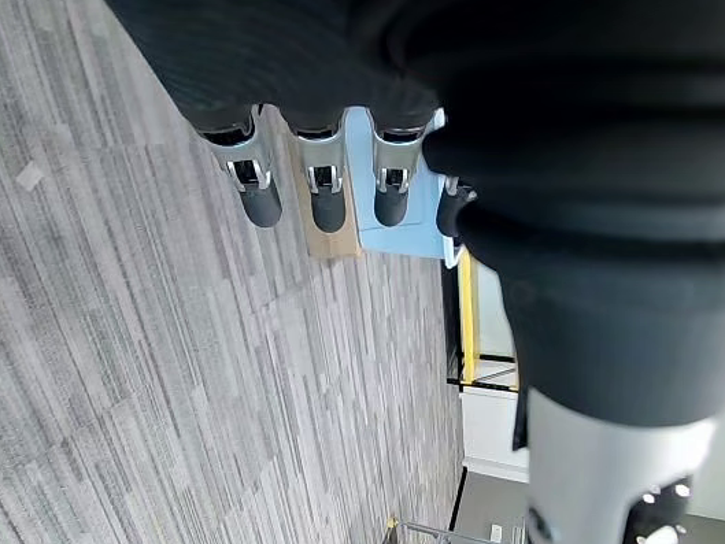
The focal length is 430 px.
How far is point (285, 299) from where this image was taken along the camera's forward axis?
1.043 metres

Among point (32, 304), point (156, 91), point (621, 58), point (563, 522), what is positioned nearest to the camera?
point (621, 58)

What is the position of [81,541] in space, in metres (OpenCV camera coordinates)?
(-0.420, 0.403, 0.599)

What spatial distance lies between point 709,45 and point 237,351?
0.920m

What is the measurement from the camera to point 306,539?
116.3cm

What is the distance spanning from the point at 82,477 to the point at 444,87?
758 mm

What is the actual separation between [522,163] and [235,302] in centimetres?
88.0

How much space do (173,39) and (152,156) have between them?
2.331ft

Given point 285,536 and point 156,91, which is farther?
point 285,536

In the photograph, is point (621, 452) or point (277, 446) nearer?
point (621, 452)

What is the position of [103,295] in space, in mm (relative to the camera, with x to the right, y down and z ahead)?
(-386, 35, 631)

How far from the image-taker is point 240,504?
0.913 m

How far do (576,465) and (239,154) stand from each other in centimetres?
12.2

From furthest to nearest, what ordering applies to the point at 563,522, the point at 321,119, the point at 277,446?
the point at 277,446 → the point at 321,119 → the point at 563,522

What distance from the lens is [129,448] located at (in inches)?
26.40

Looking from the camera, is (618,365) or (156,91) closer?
(618,365)

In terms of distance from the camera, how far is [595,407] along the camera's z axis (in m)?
0.065

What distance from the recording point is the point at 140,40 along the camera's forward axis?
81 millimetres

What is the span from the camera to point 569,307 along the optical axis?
0.200 ft

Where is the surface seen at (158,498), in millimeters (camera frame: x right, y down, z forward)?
(-363, 402, 724)

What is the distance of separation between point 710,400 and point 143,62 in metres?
0.809

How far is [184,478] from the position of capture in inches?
30.54

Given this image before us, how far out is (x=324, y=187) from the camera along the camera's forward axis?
0.177 metres
